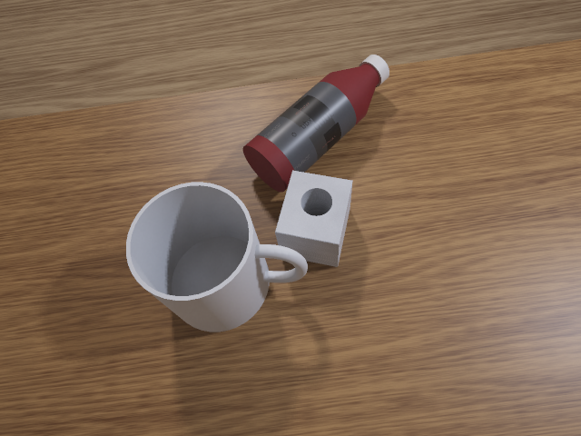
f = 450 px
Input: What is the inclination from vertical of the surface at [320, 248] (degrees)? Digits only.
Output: 0
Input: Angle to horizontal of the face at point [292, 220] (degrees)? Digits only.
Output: 0
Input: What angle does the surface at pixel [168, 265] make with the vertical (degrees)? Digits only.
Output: 0
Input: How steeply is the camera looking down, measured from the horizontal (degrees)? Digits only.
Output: 63
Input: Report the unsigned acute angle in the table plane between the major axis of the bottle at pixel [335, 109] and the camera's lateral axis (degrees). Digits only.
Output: 46
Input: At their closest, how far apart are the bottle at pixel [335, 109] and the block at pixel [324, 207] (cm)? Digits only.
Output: 0.5
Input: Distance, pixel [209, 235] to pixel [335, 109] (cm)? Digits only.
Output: 16.6
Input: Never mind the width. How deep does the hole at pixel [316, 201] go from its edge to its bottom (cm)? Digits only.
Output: 4.8
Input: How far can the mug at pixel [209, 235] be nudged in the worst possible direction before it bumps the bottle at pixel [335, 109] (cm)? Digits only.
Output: 5.5
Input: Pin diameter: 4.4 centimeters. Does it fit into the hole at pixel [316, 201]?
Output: no
